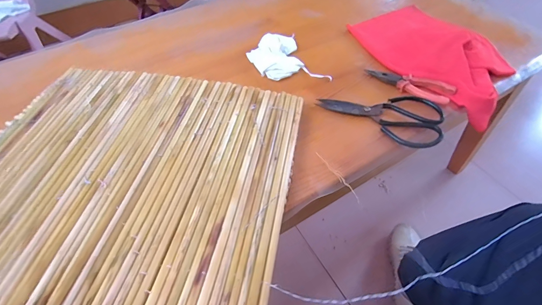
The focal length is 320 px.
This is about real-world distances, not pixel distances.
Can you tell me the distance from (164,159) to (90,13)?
1085 mm

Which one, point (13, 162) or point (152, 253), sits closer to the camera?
point (152, 253)

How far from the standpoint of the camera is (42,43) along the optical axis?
1.051 meters

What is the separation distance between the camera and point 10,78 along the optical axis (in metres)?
0.586

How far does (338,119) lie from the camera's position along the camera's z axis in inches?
20.58

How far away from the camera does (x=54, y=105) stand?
0.520 m

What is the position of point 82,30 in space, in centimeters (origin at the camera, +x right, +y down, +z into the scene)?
(-71.7, -46.5, 122.5)

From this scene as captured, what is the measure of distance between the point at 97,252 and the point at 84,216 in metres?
0.055

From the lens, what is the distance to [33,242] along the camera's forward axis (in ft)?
1.246

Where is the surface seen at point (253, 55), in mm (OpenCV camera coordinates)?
(-34, -189, 621)

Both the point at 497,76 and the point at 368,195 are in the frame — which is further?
the point at 368,195

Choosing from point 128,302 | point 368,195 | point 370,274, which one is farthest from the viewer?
point 368,195

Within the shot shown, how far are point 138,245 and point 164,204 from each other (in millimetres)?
56

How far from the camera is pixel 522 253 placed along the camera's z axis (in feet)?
1.324

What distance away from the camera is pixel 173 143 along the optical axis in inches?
18.61

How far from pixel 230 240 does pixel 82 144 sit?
0.895 feet

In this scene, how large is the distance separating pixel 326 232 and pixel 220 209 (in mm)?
522

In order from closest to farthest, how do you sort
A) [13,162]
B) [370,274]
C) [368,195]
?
[13,162], [370,274], [368,195]

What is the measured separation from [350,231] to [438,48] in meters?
0.491

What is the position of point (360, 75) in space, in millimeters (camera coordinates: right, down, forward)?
(166, -144, 593)

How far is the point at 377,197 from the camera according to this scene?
904 mm

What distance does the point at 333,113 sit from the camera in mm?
530

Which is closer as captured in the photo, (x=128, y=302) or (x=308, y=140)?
(x=128, y=302)
